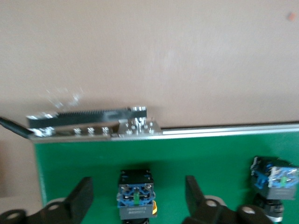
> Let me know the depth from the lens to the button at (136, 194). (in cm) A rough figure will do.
18 cm
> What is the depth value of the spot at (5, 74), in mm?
225 mm
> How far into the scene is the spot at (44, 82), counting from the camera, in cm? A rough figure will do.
23 cm
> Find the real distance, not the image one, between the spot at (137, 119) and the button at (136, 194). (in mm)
84 mm
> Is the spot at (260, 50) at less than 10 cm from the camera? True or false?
False
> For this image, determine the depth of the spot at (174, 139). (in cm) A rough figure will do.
20 cm
